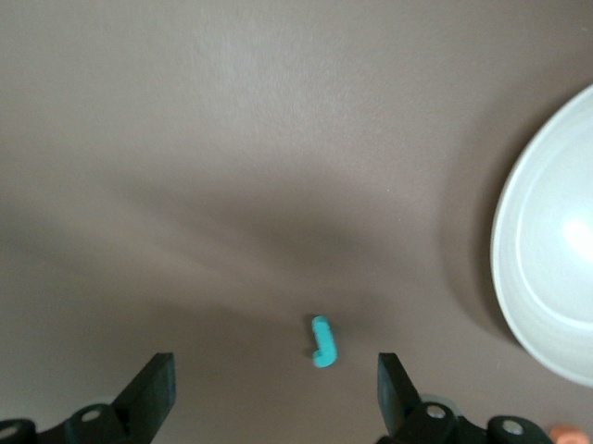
Distance (the spot at pixel (197, 344), the cream plate at (547, 268)): 0.230 metres.
the cream plate at (547, 268) observed depth: 0.224 metres.
greater camera distance (the spot at pixel (312, 151), the spot at pixel (434, 381)): The spot at pixel (434, 381).
